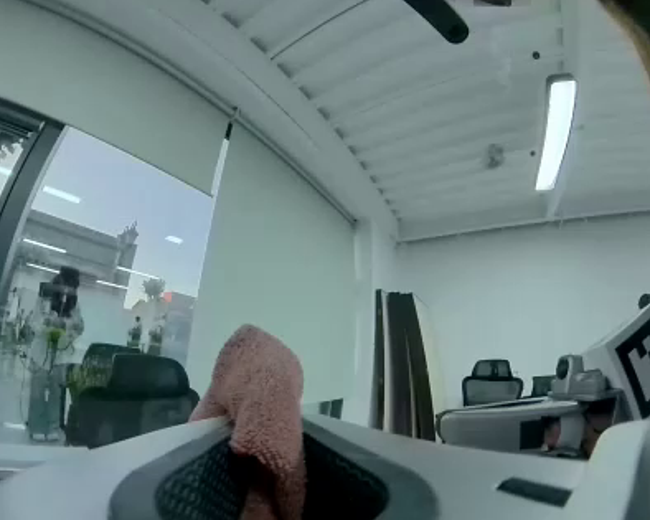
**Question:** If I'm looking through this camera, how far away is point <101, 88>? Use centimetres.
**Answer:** around 79 cm

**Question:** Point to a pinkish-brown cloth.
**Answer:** <259, 426>

